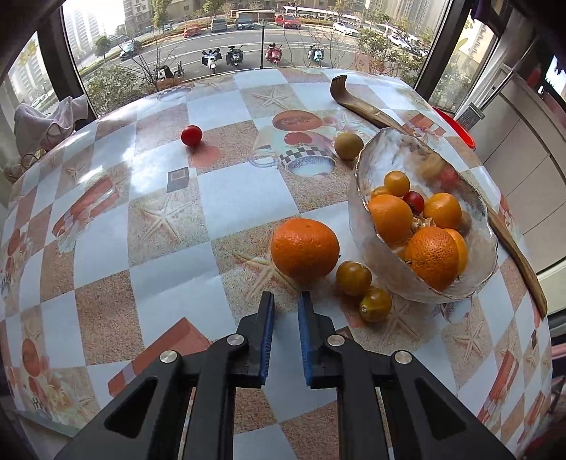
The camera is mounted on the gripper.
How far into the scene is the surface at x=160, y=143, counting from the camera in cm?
18.0 cm

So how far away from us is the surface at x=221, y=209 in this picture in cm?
15.3 cm

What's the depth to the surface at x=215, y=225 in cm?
14.8 cm

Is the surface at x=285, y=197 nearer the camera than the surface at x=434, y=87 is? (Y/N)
Y

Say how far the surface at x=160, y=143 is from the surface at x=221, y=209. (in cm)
11.5 cm

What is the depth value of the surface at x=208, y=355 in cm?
6.3 cm

